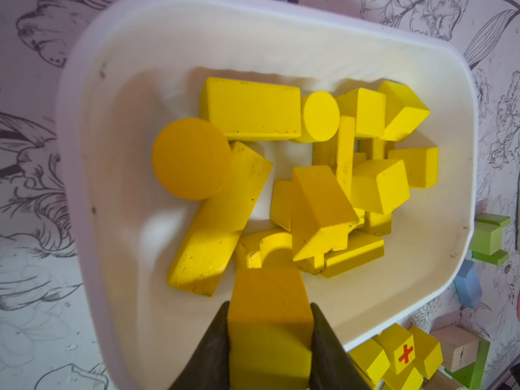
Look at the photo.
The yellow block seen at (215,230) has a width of three centimetres.
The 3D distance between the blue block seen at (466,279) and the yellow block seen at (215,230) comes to thirty-four centimetres.
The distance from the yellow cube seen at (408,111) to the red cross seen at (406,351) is twenty-one centimetres.
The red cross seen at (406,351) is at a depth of twenty-one centimetres.
